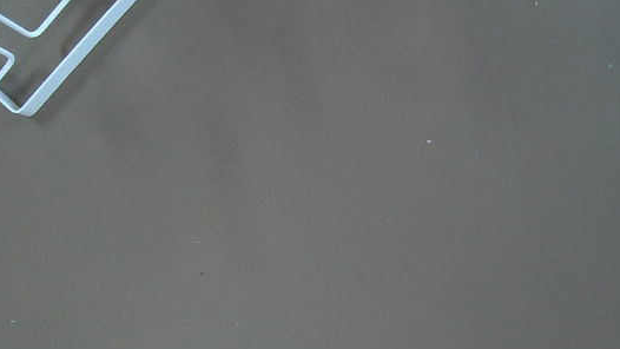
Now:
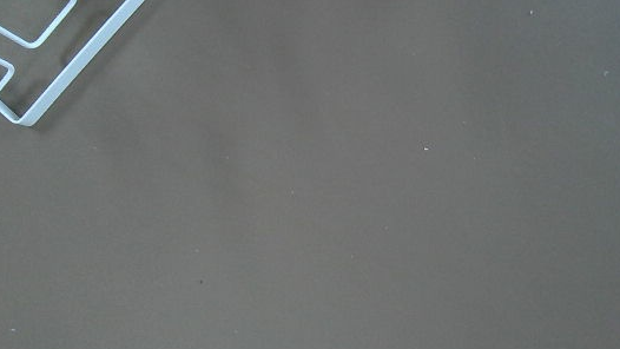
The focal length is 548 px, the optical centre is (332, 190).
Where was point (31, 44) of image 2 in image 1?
[31, 33]
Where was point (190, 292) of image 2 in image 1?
[190, 284]
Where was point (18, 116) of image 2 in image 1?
[18, 105]
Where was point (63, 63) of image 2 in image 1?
[63, 52]
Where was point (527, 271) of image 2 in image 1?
[530, 264]
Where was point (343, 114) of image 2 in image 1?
[345, 106]
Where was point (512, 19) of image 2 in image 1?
[516, 11]
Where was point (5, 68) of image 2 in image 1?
[5, 58]
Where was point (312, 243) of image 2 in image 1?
[314, 235]
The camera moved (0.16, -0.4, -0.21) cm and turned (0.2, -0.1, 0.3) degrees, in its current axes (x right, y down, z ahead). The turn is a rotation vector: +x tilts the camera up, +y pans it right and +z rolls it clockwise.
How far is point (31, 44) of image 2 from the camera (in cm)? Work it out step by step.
Same point in image 1: (31, 33)
Lens distortion: small
Without the rotation = (31, 33) rotated by (-0.2, 0.1, -0.3) degrees = (32, 37)
Shift in y = 37 - 44 = -7 px, too small to triangulate
Depth: about 33.7 cm
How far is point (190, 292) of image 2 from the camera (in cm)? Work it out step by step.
Same point in image 1: (190, 284)
Lens distortion: small
Without the rotation = (190, 284) rotated by (-0.2, 0.1, -0.3) degrees = (191, 287)
Shift in y = 287 - 292 = -5 px, too small to triangulate
Depth: about 34.5 cm
